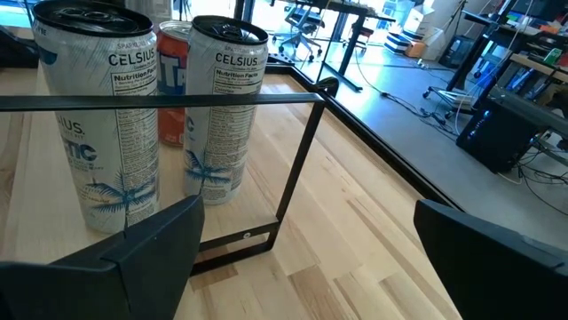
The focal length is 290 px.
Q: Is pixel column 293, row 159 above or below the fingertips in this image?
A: above
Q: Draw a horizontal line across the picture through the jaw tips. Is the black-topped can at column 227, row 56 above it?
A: yes
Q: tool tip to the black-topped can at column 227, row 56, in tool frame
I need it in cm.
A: left: 5.1 cm, then up: 5.3 cm, then forward: 10.5 cm
